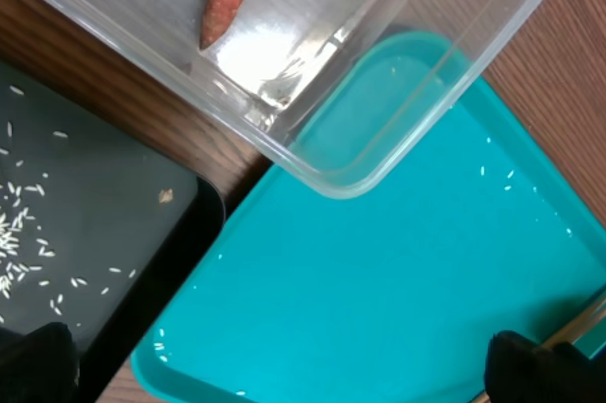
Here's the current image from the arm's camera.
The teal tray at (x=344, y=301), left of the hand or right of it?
right
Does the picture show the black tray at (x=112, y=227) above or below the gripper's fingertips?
above
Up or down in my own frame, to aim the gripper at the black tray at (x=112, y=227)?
down
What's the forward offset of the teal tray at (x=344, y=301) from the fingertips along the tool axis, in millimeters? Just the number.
190
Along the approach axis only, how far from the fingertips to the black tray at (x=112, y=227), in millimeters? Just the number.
149
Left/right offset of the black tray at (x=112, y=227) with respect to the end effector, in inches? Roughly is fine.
4 to the left
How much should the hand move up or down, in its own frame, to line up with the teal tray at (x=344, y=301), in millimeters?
146 down
